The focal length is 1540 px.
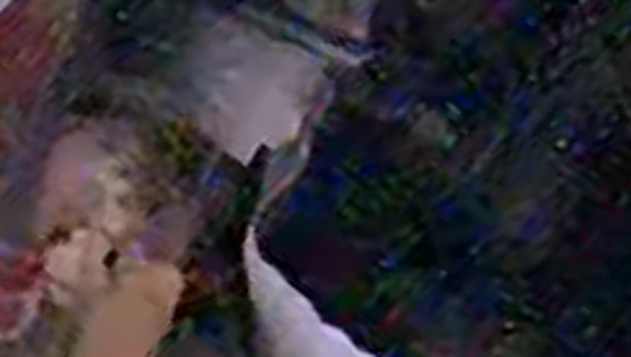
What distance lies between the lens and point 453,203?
81.3cm

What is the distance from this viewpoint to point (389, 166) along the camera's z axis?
821 mm

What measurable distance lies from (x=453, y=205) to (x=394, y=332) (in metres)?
0.074

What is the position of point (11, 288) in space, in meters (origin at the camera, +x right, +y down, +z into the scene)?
(-0.135, 0.049, 0.686)

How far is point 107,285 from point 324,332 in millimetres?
144

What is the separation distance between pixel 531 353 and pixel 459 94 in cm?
14.0

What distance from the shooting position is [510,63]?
80.7cm

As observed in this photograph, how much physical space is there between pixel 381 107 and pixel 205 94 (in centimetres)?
9.4

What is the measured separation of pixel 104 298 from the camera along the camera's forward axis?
70.1cm

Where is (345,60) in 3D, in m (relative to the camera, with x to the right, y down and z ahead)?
(0.016, -0.063, 0.824)

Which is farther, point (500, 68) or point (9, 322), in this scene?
point (500, 68)

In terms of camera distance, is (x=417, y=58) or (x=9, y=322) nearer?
(x=9, y=322)

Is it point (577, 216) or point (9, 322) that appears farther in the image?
point (577, 216)

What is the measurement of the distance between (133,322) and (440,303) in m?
0.179

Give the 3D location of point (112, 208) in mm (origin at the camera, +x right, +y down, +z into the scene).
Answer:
(-93, 14, 708)

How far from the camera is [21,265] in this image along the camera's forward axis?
68.9cm

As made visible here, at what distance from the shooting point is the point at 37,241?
2.268ft

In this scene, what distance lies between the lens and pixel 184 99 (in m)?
0.818

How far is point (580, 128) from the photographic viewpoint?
0.797 metres

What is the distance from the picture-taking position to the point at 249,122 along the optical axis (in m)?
0.821

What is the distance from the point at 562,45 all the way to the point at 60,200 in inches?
10.77
